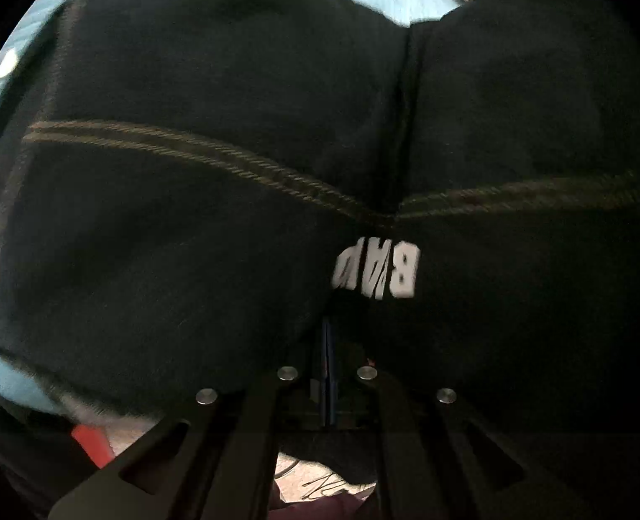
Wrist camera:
<question>Next: depth of the spot at pixel 325,139 minus depth of the spot at pixel 123,234. [cm] No need to be exact. Number only.</question>
<answer>3</answer>
<question>What's the distance to the spot at pixel 138,211 from the camera position, in cm? No need to be exact. Number only.</question>
<answer>9</answer>
<question>Guess how far the spot at pixel 210,144 is from the lens. [cm] No need to be exact. Number only.</question>
<answer>9</answer>
<question>Compute the depth of the spot at pixel 170,402 in camera coordinates. [cm] No need to be exact. Number only.</question>
<answer>9</answer>
<question>I want to know how far the spot at pixel 360,379 is from the camera. [cm] No need to be exact. Number only.</question>
<answer>8</answer>
<question>what is distance between the spot at pixel 108,315 and the spot at pixel 360,379
[cm] No need to be exact. Number only.</question>
<answer>11</answer>
<question>does the camera sit more than 4cm from the spot at pixel 108,315
(Y/N)</question>
<answer>Y.</answer>
